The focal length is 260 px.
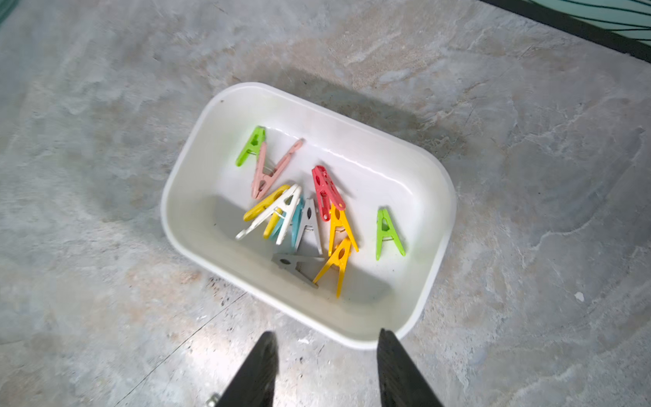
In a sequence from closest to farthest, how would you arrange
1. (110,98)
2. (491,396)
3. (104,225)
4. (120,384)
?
(491,396)
(120,384)
(104,225)
(110,98)

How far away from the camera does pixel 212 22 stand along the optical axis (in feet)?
1.079

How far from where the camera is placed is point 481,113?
29.4cm

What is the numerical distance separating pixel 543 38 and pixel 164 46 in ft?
1.523

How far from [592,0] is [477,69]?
150 millimetres

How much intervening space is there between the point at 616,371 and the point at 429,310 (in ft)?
0.572

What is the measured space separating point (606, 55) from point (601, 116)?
7.3 centimetres

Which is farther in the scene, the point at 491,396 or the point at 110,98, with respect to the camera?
the point at 110,98

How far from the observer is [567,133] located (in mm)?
285

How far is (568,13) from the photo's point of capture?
0.315 metres

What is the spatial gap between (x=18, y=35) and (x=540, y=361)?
0.725m

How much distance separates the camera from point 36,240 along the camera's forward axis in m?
0.300

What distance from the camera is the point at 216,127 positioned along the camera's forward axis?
0.261 meters

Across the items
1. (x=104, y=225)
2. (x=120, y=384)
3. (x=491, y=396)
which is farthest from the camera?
(x=104, y=225)

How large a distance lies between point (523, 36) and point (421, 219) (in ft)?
0.792

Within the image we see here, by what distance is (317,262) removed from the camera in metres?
0.274

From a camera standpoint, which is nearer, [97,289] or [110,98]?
[97,289]

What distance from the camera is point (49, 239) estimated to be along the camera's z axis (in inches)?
11.76

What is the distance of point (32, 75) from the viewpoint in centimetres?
33.3

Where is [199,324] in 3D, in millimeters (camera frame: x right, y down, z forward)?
(-134, 120, 277)

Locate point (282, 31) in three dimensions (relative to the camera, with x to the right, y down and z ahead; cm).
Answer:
(-5.5, -20.2, 32.3)

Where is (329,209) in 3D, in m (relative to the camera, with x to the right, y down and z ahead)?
(0.004, 0.006, 0.278)

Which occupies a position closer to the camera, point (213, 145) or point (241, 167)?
point (213, 145)
